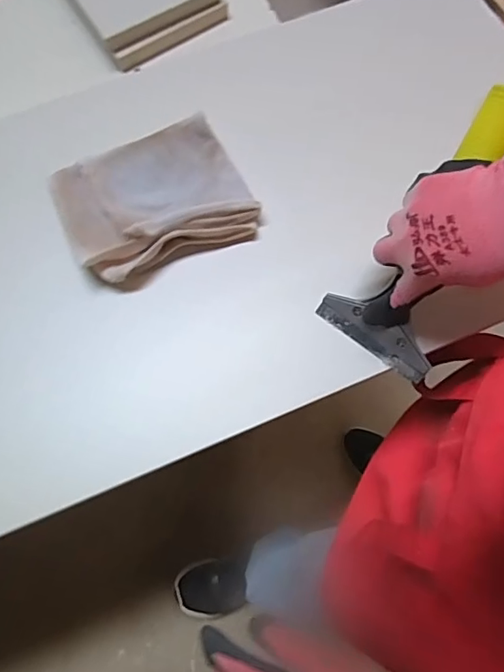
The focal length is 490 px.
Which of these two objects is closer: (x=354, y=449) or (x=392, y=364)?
(x=392, y=364)

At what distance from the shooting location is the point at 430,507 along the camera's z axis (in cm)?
43.8

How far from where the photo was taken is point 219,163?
448 millimetres

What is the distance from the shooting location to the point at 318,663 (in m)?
0.366

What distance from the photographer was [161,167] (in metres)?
0.447

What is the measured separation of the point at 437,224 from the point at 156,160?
0.265 metres

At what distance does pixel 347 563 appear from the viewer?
0.532 metres

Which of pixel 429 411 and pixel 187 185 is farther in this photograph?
pixel 429 411

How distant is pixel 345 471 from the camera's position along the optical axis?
1.096 metres

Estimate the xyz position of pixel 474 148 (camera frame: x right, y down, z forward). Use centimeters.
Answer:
(14.8, -12.7, 33.0)

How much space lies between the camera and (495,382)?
1.428 ft

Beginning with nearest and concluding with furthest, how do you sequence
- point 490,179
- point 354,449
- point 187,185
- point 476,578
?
1. point 490,179
2. point 476,578
3. point 187,185
4. point 354,449

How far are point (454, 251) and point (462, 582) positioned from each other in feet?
0.798

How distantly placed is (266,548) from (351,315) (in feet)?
1.993

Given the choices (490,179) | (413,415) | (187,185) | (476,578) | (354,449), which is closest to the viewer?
(490,179)

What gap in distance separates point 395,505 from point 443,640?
13.7 cm

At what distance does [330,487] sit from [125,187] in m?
0.855

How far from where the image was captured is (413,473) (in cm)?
52.6

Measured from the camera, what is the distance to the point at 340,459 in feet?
3.596

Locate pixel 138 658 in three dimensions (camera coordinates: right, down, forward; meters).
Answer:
(-0.227, 0.631, 0.989)

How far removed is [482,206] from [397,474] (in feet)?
1.083

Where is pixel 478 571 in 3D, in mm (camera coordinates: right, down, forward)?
(158, 164, 366)
